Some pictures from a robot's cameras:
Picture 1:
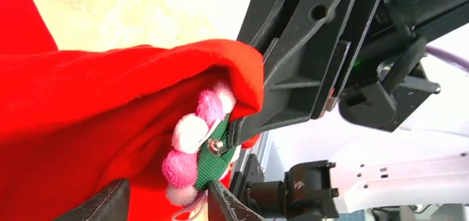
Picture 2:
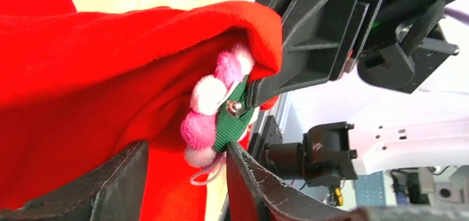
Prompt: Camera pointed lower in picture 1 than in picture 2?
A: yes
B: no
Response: B

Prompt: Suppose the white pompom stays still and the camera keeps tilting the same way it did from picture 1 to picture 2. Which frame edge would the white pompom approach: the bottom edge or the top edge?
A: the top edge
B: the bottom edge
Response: A

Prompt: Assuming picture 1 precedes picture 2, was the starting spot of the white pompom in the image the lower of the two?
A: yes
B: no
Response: A

